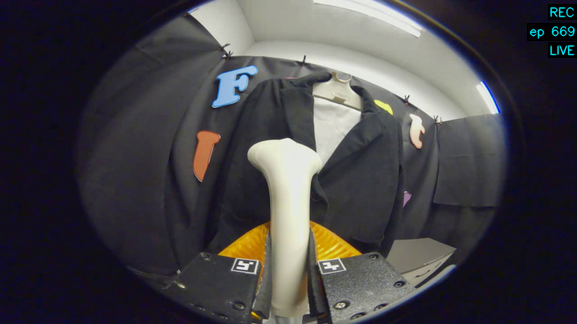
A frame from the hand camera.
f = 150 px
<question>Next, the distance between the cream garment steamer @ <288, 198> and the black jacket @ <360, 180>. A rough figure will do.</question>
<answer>Approximately 18 centimeters.</answer>
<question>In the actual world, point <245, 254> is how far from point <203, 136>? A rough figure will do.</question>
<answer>Around 73 centimeters.</answer>
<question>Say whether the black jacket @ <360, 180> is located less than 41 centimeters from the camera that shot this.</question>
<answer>Yes.</answer>
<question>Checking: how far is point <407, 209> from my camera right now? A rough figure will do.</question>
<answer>71 centimeters or so.</answer>
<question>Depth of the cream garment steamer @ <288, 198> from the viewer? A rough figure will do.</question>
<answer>About 12 centimeters.</answer>
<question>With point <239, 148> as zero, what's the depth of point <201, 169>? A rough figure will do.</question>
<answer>I'd say 38 centimeters.</answer>
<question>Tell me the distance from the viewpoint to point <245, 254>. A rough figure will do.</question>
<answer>Approximately 7 centimeters.</answer>
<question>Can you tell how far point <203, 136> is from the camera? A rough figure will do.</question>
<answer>Its depth is about 63 centimeters.</answer>
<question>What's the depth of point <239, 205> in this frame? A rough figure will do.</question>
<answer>22 centimeters from the camera.</answer>
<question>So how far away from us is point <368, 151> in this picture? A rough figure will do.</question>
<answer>26 centimeters, roughly.</answer>
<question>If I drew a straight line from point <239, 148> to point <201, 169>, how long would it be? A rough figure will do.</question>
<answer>approx 52 centimeters</answer>
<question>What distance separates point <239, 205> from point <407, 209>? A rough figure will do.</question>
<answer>My estimate is 104 centimeters.</answer>
